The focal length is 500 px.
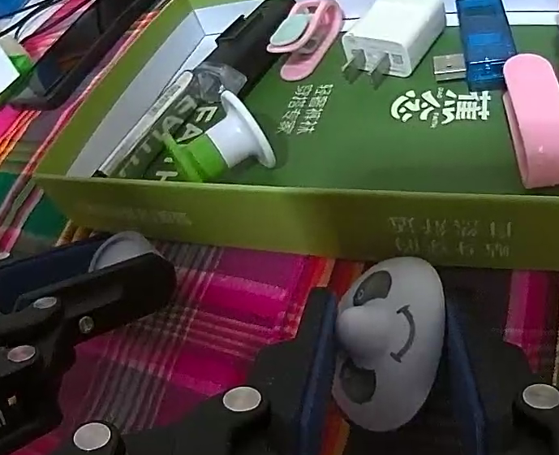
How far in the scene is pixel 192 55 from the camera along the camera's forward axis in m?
0.275

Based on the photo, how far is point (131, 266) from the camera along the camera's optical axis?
14.7 centimetres

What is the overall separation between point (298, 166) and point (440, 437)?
0.367 ft

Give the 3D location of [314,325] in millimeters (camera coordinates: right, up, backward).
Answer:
(7, -21, -105)

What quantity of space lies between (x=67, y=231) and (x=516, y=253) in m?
0.191

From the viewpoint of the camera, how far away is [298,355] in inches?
3.78

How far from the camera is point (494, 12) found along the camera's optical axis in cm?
18.2

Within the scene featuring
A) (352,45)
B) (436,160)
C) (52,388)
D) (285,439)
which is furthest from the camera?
(352,45)

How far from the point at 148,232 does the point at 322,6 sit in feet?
0.425

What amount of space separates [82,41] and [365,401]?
1.115 feet

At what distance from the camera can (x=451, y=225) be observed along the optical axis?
0.123 m

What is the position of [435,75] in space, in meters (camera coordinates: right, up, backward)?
(0.061, 0.060, -0.184)

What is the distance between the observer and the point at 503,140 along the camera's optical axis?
0.161m

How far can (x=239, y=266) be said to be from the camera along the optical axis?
0.568 feet

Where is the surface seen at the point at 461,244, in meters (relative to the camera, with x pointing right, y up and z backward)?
(0.049, -0.005, -0.129)

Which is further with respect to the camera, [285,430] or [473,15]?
[473,15]

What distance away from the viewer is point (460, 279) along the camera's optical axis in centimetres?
14.0

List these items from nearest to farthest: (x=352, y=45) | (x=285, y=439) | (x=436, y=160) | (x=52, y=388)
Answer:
(x=285, y=439) → (x=52, y=388) → (x=436, y=160) → (x=352, y=45)

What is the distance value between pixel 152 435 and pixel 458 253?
95 millimetres

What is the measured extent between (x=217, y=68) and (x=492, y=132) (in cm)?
12.3

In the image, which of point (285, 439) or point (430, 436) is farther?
point (430, 436)

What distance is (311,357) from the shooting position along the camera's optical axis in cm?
9.5

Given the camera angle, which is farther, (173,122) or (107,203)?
(173,122)
